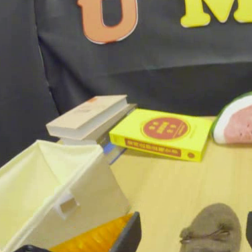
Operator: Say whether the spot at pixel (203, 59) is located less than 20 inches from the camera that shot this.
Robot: no
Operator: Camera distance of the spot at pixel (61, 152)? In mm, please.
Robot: 414 millimetres
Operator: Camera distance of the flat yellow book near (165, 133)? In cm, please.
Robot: 58.3 centimetres
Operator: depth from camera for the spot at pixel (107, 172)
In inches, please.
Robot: 14.3 inches
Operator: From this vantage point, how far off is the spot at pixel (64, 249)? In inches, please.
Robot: 3.7 inches
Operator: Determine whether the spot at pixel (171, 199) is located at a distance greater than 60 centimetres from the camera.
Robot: no
